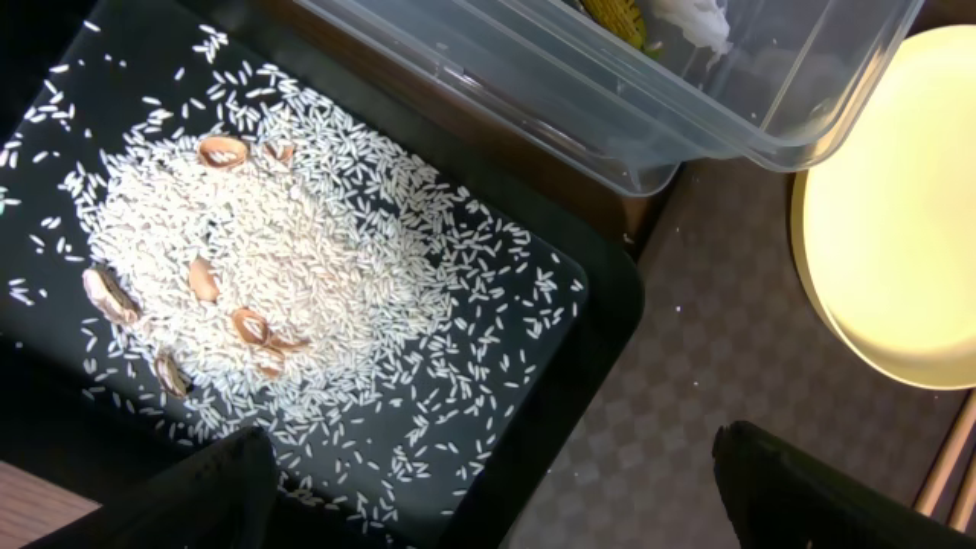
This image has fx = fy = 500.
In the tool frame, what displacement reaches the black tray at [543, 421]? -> 2.5 centimetres to the right, 9.3 centimetres down, 11.0 centimetres forward
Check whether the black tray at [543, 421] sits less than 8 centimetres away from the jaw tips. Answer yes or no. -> no
